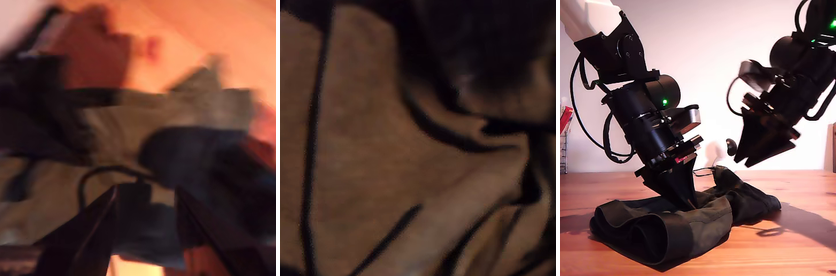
how far away is the underwear located at (495, 197) from the camera in this shot
Answer in centimeters.
Answer: Approximately 12.3 centimetres
Say how far the underwear located at (495, 197) is from the surface at (451, 8). Answer in centimeters.
Answer: Approximately 4.5 centimetres
Can you estimate how far the surface at (400, 202) is from the surface at (381, 98)? Answer in centimeters.
Answer: Approximately 2.5 centimetres
Tell me the distance between the camera and the surface at (318, 178). Answer in centimeters.
Answer: Approximately 12.1 centimetres
Calculate the distance from the surface at (318, 178) to the surface at (488, 70). Answer in centimeters.
Answer: Approximately 4.7 centimetres
Camera distance of the surface at (451, 8)? Answer in centimeters.
Answer: Approximately 12.6 centimetres
